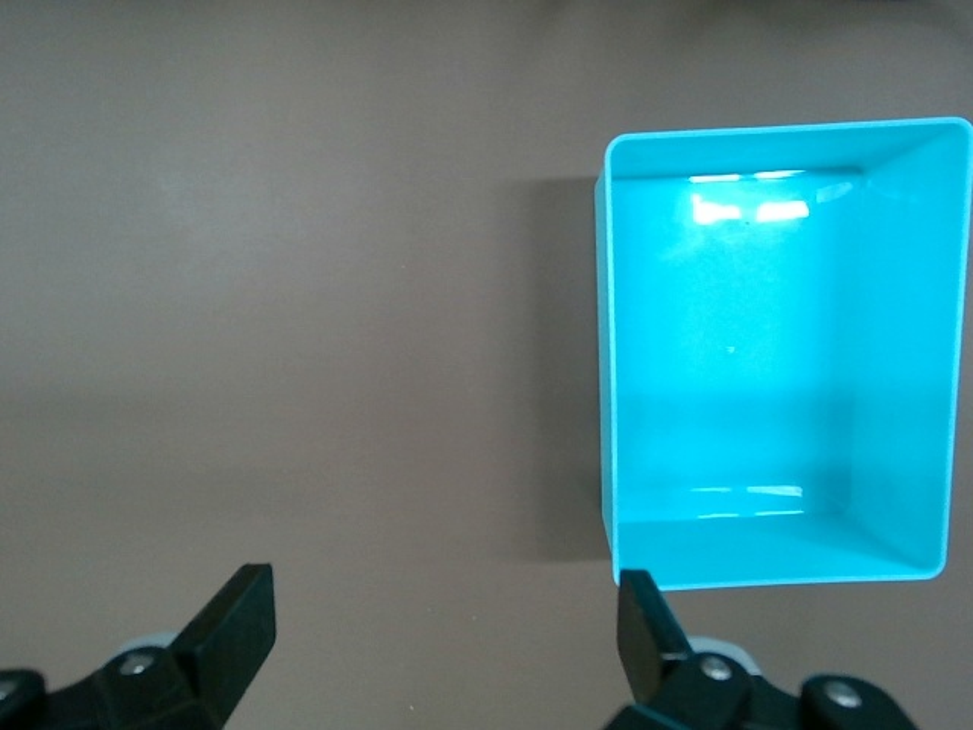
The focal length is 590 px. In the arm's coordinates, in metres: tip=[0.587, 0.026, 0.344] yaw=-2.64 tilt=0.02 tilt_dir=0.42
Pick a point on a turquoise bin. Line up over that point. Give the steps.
Turquoise bin: at (782, 265)
Where the gripper would land: (483, 391)
Gap right in the image: about 0.251 m
Gap up in the image: about 0.103 m
Image right, in the arm's axes = (cos(yaw), sin(yaw)) = (cos(-2.64), sin(-2.64)) = (-0.877, -0.481)
Image up, in the arm's axes = (-sin(yaw), cos(yaw)) = (0.481, -0.877)
Move = gap right * image right + gap up * image up = 0.251 * (-0.877, -0.481) + 0.103 * (0.481, -0.877) = (-0.171, -0.211) m
Goal = tip + move = (0.587, 0.026) + (-0.171, -0.211) = (0.416, -0.185) m
Distance to move = sqrt((-0.171)^2 + (-0.211)^2) = 0.272 m
Already lined up (within 0.02 m)? 0.272 >= 0.02, so no
